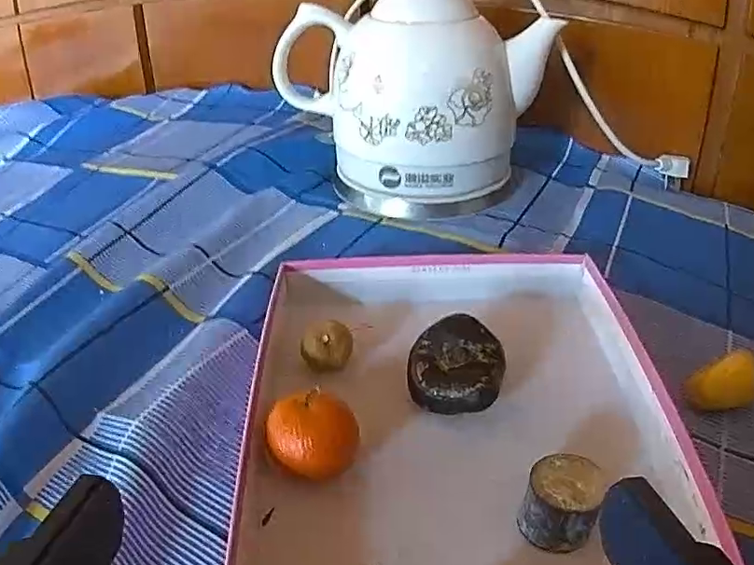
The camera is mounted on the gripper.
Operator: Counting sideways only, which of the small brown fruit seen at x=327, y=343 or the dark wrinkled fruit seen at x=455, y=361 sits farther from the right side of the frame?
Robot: the small brown fruit
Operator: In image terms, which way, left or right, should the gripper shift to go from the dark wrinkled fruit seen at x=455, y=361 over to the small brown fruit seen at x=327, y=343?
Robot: left
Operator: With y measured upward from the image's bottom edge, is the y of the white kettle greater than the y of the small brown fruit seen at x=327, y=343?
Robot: yes
